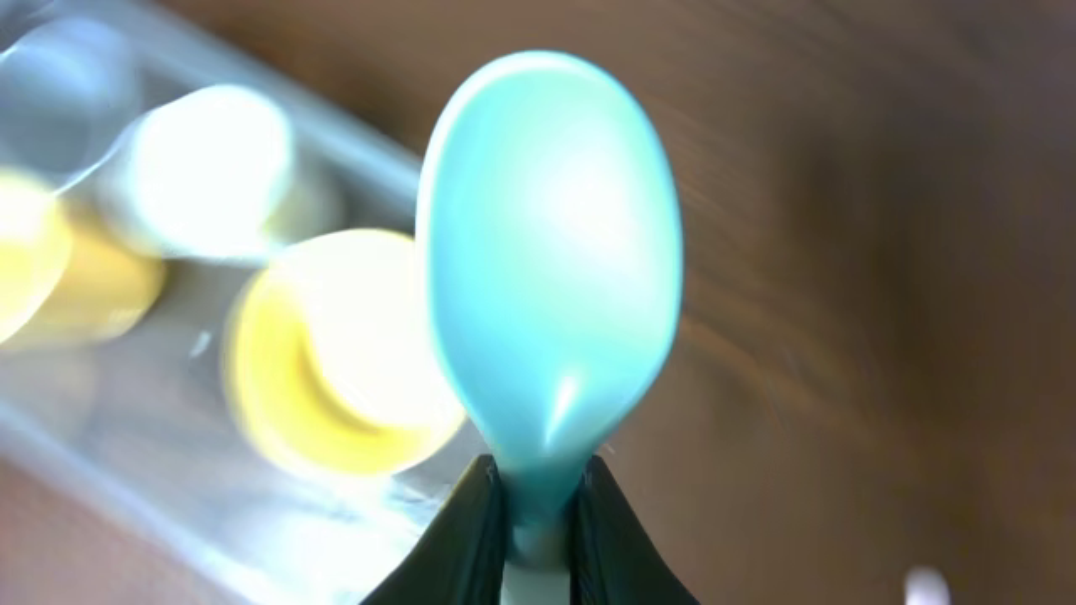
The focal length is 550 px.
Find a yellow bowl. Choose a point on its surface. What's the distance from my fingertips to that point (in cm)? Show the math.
Where the fingertips would meet: pixel (532, 501), depth ≈ 9.5 cm
Yellow bowl: pixel (315, 427), depth ≈ 27.5 cm
Ahead = object depth - fingertip depth = 27.5 - 9.5 = 18.0 cm
Right of the fingertips ≈ -11.0 cm
Down from the fingertips ≈ 2.9 cm
Total distance = √(ahead² + right² + down²) = √(18.0² + (-11.0)² + 2.9²) = 21.3 cm
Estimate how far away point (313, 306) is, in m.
0.272
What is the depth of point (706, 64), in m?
0.332
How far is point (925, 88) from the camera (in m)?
0.323
